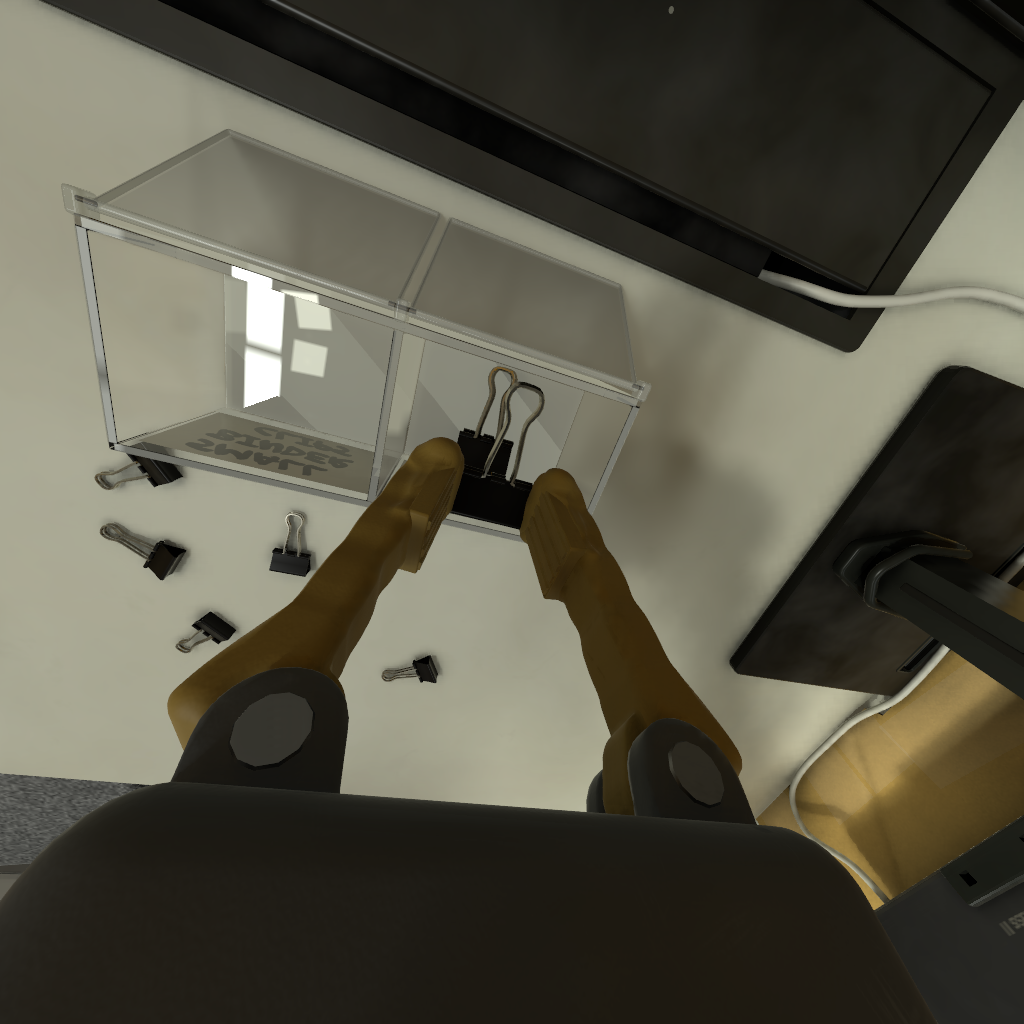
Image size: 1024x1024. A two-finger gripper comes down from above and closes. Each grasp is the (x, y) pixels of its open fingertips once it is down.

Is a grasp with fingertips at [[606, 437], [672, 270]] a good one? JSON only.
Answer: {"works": false, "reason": "finger_hits_object"}

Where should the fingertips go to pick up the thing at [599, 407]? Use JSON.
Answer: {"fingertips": [[366, 419], [432, 411]]}

